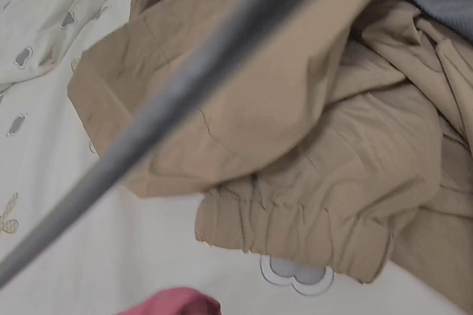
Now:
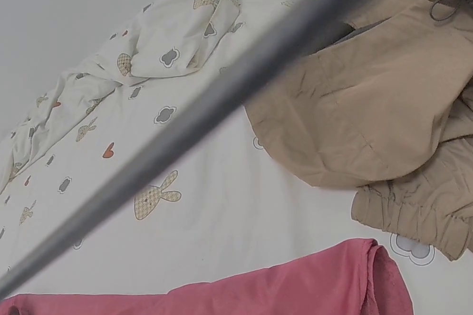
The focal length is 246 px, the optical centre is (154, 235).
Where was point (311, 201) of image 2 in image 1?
[147, 217]
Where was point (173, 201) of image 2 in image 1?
[11, 233]
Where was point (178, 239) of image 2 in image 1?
[14, 282]
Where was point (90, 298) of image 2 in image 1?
out of view
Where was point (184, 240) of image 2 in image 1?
[19, 283]
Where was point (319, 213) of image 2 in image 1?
[157, 233]
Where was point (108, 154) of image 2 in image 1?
out of view
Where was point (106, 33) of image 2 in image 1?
out of view
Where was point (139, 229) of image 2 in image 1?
out of view
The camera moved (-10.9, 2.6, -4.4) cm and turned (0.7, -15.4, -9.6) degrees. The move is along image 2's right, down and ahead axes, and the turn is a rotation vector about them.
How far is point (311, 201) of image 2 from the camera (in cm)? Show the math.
Match in image 1: (147, 217)
Lens distortion: too large to triangulate
Estimated depth ≈ 21.2 cm
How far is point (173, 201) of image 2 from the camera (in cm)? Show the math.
Match in image 1: (11, 233)
Lens distortion: too large to triangulate
Estimated depth ≈ 32.3 cm
